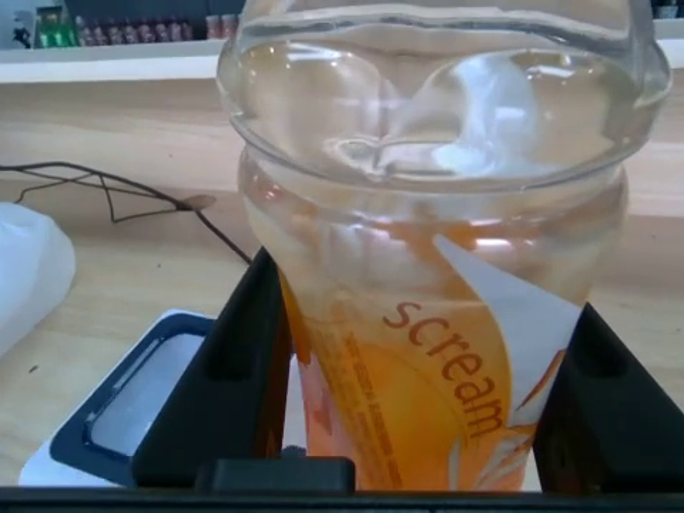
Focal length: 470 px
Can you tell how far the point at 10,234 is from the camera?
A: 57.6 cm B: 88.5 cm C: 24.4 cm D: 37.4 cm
D

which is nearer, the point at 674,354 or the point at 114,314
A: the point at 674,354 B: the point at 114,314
A

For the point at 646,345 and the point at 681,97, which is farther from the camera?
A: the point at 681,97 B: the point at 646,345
A

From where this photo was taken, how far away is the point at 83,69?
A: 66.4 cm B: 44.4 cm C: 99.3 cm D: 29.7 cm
B

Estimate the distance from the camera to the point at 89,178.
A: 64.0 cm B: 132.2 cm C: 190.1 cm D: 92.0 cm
A

